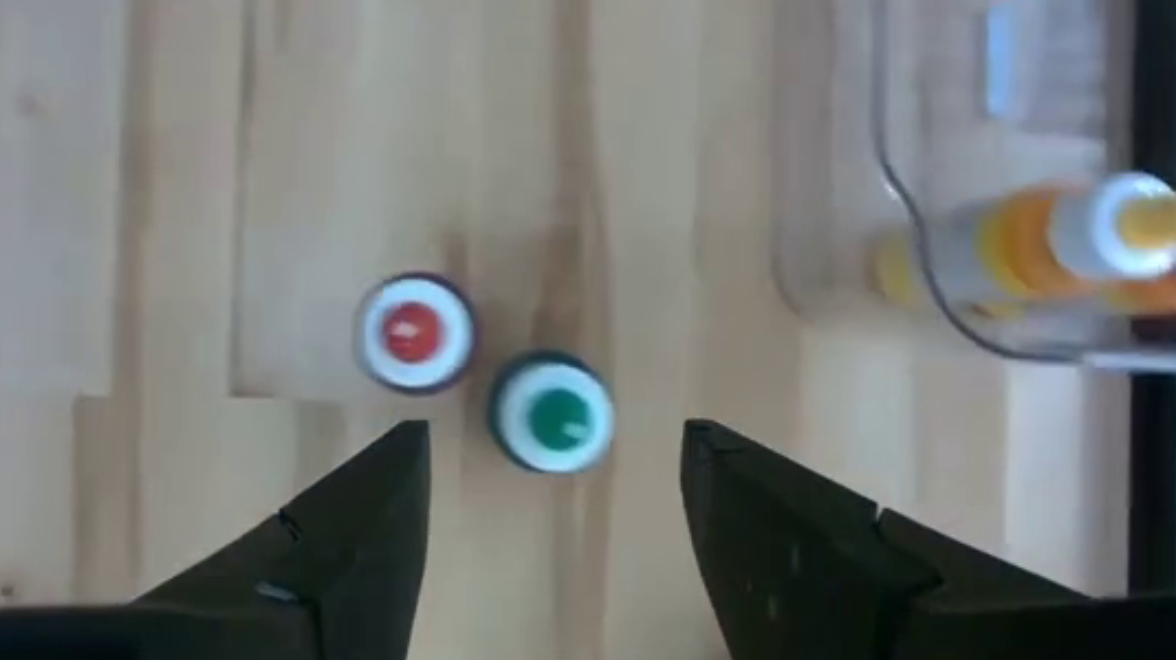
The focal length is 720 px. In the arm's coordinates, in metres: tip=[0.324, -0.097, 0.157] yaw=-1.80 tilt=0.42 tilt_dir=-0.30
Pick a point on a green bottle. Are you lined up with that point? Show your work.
Green bottle: pixel (553, 416)
Going straight down, the gripper lands at: (537, 432)
Gap right in the image ≈ 0.004 m
Gap up in the image ≈ 0.004 m
Image right, in the arm's axes = (cos(yaw), sin(yaw)) = (cos(-1.80), sin(-1.80)) = (-0.227, -0.974)
Image up, in the arm's axes = (-sin(yaw), cos(yaw)) = (0.974, -0.227)
Move = gap right × image right + gap up × image up = 0.004 × (-0.227, -0.974) + 0.004 × (0.974, -0.227) = (0.003, -0.005) m
Target = tip + move = (0.324, -0.097) + (0.003, -0.005) = (0.327, -0.102) m
Distance to move = √(0.003² + (-0.005)²) = 0.006 m
Lined up (within 0.02 m)? 0.006 < 0.02, so yes
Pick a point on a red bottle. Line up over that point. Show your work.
Red bottle: pixel (412, 335)
Going straight down, the gripper lands at: (537, 432)
Gap right in the image ≈ -0.030 m
Gap up in the image ≈ 0.024 m
Image right, in the arm's axes = (cos(yaw), sin(yaw)) = (cos(-1.80), sin(-1.80)) = (-0.227, -0.974)
Image up, in the arm's axes = (-sin(yaw), cos(yaw)) = (0.974, -0.227)
Move = gap right × image right + gap up × image up = -0.030 × (-0.227, -0.974) + 0.024 × (0.974, -0.227) = (0.030, 0.024) m
Target = tip + move = (0.324, -0.097) + (0.030, 0.024) = (0.354, -0.073) m
Distance to move = √(0.030² + 0.024²) = 0.038 m
Lined up already (within 0.02 m)? 0.038 ≥ 0.02, so no
